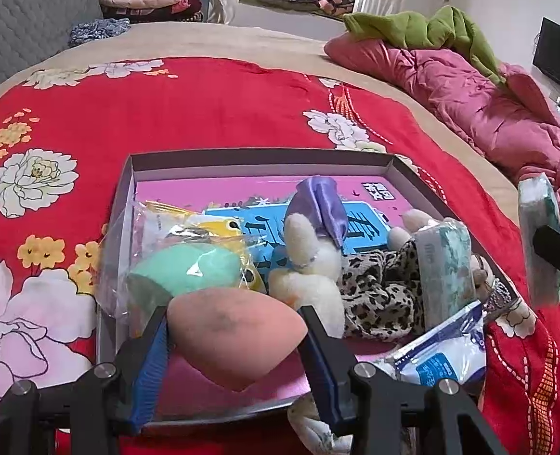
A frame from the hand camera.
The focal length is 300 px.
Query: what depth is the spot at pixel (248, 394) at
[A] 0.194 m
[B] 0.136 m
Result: B
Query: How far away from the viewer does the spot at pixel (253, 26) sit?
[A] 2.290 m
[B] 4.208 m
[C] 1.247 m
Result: A
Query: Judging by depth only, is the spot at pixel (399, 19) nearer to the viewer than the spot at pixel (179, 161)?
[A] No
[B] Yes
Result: A
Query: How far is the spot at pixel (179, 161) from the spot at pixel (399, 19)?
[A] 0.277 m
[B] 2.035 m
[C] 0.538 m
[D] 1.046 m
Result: D
